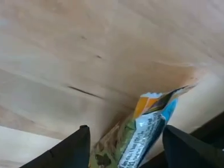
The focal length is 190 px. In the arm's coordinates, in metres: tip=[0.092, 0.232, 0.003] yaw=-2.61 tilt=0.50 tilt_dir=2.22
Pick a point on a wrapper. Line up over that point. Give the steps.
Wrapper: pixel (131, 147)
Going straight down, the gripper lands at: (131, 135)
Gap right in the picture ≈ -0.001 m
Gap up in the picture ≈ 0.008 m, after correcting for the viewing angle (in raw pixels, the point is below the landing spot)
Picture right, in the arm's axes = (cos(yaw), sin(yaw)) = (cos(-2.61), sin(-2.61)) = (-0.862, -0.507)
Picture up, in the arm's axes = (-sin(yaw), cos(yaw)) = (0.507, -0.862)
Move = gap right × picture right + gap up × picture up = -0.001 × (-0.862, -0.507) + 0.008 × (0.507, -0.862) = (0.005, -0.006) m
Goal = tip + move = (0.092, 0.232) + (0.005, -0.006) = (0.097, 0.226) m
Distance to move = √(0.005² + (-0.006)²) = 0.008 m
Lined up already (within 0.02 m)? 0.008 < 0.02, so yes
